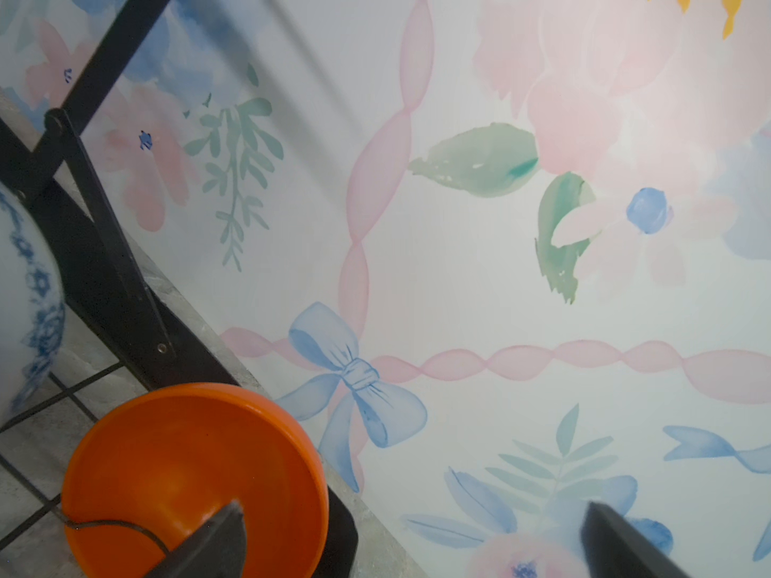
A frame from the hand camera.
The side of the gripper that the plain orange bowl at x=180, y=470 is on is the left.
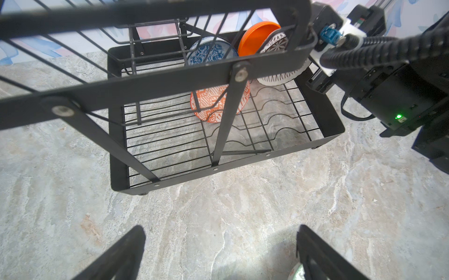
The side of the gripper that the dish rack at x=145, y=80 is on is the left.
